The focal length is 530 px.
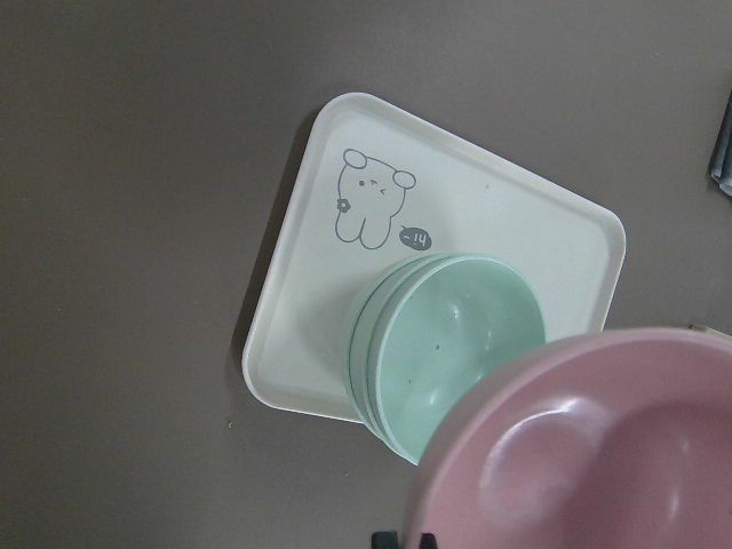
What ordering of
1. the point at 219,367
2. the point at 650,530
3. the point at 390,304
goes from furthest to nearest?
1. the point at 219,367
2. the point at 390,304
3. the point at 650,530

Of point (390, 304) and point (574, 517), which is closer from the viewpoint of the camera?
point (574, 517)

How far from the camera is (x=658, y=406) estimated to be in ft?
0.67

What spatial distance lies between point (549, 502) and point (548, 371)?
0.203 feet

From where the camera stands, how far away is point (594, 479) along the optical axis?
0.22m

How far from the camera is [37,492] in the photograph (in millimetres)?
313

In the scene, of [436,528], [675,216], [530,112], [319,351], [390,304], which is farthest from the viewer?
[675,216]

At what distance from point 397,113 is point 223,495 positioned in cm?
29.0

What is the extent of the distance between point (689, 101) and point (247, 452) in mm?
506

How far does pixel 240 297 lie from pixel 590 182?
0.32m

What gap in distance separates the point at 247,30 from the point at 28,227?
0.17 meters

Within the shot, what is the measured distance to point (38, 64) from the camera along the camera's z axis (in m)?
0.29

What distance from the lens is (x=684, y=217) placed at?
1.717ft

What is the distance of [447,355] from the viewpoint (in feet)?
1.24

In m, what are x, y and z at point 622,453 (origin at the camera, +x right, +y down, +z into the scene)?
(0.104, 0.071, 0.215)

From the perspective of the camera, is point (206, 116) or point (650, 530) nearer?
point (650, 530)

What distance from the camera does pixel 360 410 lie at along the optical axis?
12.68 inches

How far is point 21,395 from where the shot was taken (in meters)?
0.30

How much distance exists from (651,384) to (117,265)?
28.6cm

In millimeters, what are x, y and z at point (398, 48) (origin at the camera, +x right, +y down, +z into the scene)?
(23, -162, 377)

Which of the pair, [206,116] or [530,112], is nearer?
[206,116]

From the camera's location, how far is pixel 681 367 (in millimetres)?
189

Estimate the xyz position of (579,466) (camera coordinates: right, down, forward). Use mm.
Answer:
(87, 77, 217)
